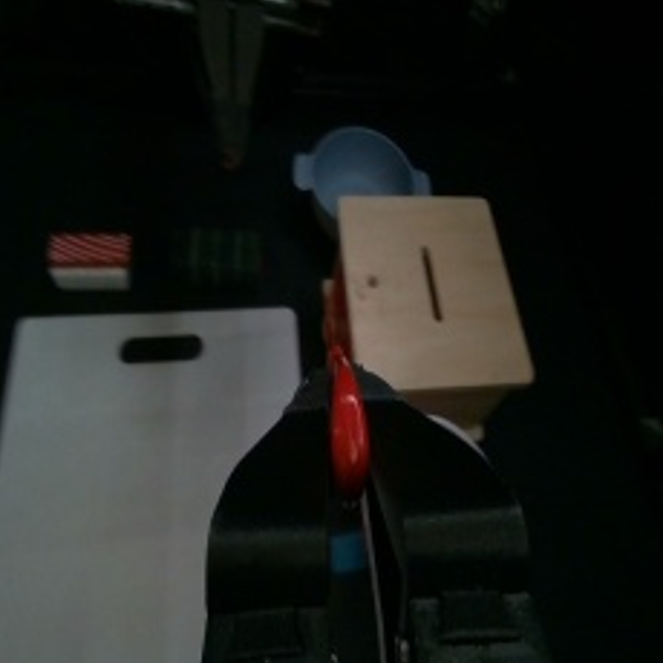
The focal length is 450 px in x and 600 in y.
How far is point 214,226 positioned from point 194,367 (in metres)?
0.14

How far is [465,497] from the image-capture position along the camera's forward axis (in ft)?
0.25

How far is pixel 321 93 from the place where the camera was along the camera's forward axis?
609 millimetres

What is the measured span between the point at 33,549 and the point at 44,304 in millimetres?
178

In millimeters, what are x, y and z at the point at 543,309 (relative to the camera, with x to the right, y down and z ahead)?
(251, -19, 542)

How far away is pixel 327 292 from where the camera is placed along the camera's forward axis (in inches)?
19.05

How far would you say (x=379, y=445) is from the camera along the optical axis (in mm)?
96

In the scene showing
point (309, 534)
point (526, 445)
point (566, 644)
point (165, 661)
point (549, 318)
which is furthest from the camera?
point (549, 318)

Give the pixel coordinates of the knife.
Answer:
(341,419)

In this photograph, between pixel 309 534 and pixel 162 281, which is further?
pixel 162 281

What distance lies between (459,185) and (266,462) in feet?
1.87

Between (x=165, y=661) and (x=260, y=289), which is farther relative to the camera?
(x=260, y=289)

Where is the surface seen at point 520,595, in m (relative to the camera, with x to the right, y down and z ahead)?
(0.030, 0.032, 0.072)

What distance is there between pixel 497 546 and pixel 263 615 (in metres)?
0.04

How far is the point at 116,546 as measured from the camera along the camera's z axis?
1.180ft

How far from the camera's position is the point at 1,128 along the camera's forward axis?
51.2 centimetres

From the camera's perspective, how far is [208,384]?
16.90 inches

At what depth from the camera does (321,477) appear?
85 millimetres
